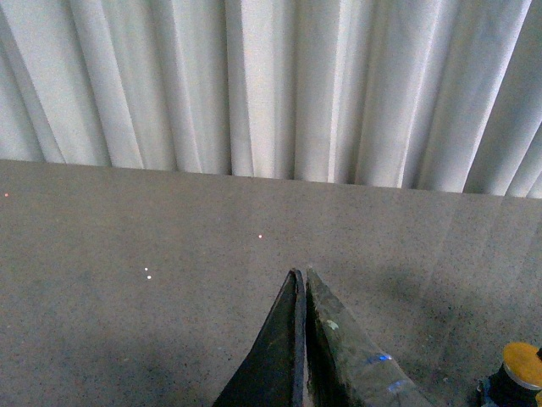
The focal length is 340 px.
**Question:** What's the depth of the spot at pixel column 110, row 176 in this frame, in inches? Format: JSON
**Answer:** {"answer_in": 29.0}

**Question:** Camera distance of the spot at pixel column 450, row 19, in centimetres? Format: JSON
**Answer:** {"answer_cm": 52.0}

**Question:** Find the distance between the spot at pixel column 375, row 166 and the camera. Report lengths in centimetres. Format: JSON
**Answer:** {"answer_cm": 65.1}

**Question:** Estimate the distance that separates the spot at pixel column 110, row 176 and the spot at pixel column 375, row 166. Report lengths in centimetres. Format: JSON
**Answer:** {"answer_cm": 56.0}

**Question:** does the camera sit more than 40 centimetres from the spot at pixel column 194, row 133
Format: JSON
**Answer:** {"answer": true}

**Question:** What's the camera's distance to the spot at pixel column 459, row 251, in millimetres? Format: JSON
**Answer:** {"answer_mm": 514}

